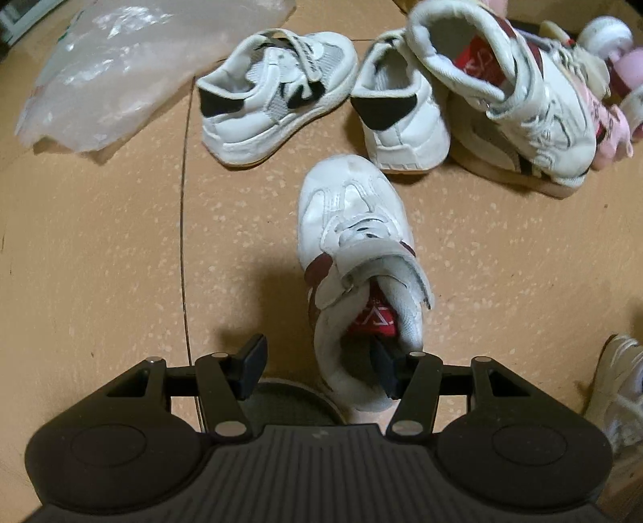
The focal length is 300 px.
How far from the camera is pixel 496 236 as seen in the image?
209 millimetres

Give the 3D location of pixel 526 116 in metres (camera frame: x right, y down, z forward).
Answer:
(0.115, -0.084, 0.122)

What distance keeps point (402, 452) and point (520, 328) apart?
0.199m

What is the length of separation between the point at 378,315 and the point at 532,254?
16.8 centimetres

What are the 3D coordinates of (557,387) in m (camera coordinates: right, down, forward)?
(0.204, 0.102, 0.181)

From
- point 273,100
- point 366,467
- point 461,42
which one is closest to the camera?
point 366,467

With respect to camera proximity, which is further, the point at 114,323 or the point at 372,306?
the point at 114,323

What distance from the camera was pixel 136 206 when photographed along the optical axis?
22.4 centimetres

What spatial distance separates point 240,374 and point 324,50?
0.237 metres

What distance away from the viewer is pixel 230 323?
7.95 inches

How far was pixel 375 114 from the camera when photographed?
16.5 cm

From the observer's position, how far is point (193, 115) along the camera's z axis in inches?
9.49

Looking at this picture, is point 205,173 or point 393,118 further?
point 205,173

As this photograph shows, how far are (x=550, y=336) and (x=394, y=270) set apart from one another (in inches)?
6.87

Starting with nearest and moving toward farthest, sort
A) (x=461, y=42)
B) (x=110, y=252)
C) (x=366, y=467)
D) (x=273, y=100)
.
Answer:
(x=366, y=467)
(x=461, y=42)
(x=273, y=100)
(x=110, y=252)

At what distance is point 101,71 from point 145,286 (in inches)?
7.74

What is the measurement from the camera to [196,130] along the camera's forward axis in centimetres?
23.7

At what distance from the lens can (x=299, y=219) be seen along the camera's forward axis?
0.614 feet

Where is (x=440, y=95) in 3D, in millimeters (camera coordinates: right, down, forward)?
(82, -116, 168)

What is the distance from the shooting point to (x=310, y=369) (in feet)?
0.639

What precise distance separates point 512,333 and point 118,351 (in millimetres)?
314

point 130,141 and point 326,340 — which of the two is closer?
point 326,340

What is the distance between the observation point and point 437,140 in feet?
0.574
